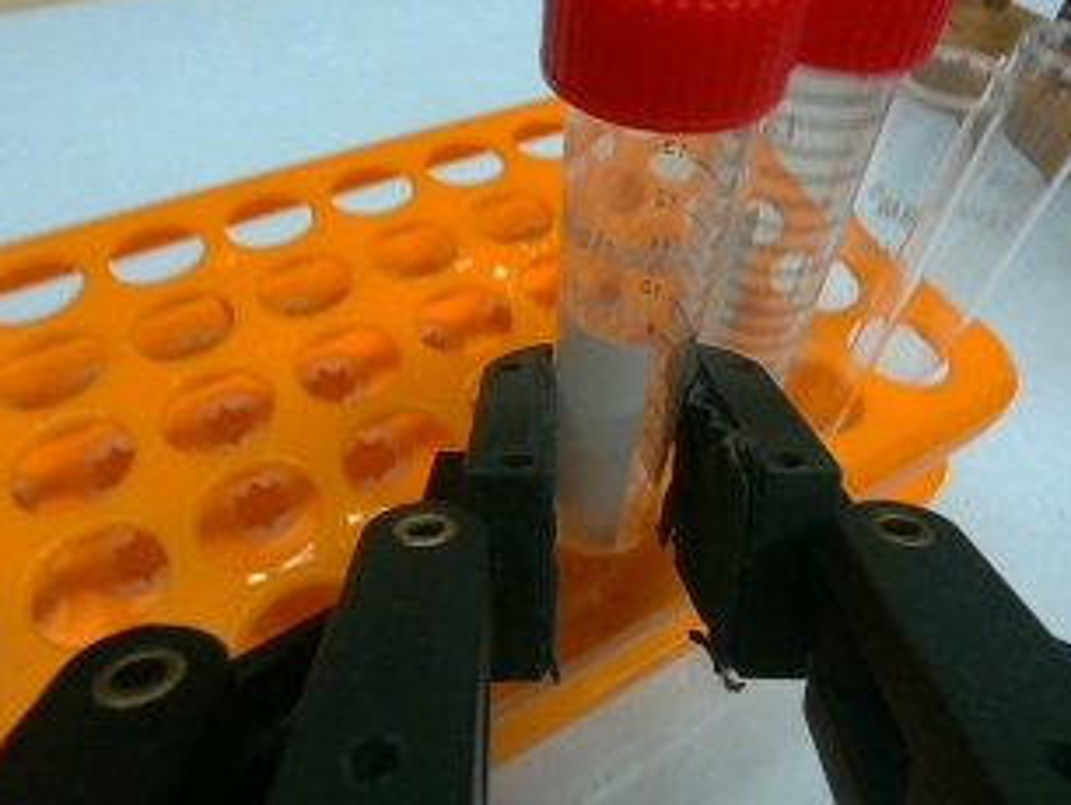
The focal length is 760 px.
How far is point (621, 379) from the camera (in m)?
0.074
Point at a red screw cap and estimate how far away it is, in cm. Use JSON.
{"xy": [673, 36], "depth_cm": 4.7}
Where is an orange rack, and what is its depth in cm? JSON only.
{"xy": [131, 400], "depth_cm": 12.5}
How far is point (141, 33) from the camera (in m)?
0.300
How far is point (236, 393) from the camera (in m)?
0.129
